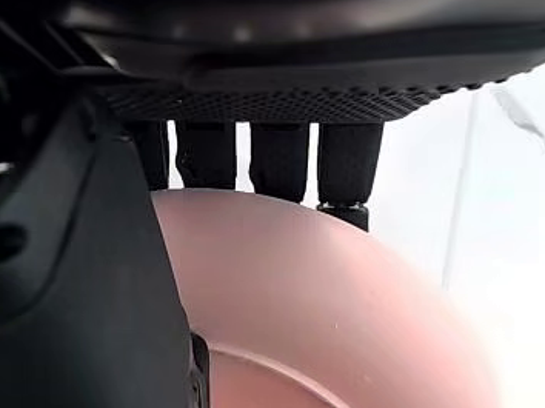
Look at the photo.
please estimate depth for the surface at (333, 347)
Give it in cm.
10.9 centimetres
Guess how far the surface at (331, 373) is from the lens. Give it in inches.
4.4 inches
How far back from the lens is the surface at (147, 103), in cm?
7.4 centimetres
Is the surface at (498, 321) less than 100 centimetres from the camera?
yes
